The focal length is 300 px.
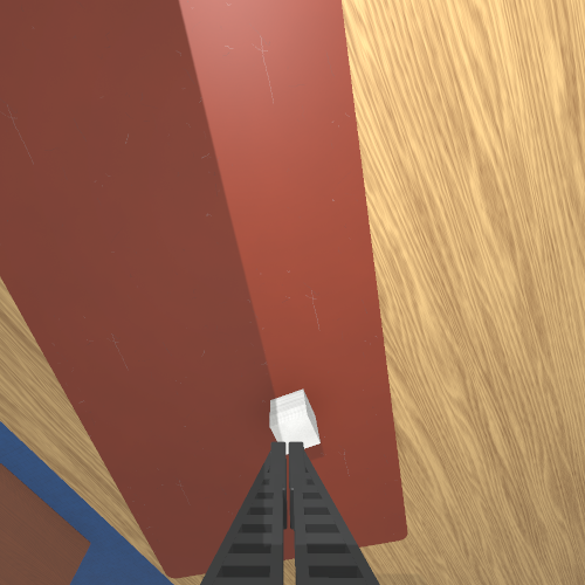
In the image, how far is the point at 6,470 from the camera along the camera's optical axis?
1.298 meters

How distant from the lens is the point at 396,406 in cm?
26.4

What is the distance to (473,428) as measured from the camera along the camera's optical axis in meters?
0.278

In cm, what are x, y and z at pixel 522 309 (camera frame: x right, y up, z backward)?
(17.8, -1.3, -24.1)

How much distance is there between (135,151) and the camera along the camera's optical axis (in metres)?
0.186

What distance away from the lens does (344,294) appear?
0.226m

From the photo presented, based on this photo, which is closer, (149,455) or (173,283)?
(173,283)

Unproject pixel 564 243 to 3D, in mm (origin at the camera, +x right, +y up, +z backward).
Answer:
(196, 35, -226)

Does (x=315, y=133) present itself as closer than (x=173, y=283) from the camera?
Yes

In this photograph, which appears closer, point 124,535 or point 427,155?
point 427,155

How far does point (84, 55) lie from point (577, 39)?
0.289 meters

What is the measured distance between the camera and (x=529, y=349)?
0.831ft

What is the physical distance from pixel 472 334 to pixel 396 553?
0.266 m

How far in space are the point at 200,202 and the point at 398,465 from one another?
288 millimetres

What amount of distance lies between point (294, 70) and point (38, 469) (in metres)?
1.897

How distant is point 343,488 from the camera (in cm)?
29.2

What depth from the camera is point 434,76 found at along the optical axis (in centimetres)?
18.5

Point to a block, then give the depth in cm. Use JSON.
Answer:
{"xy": [294, 420], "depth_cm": 22.4}
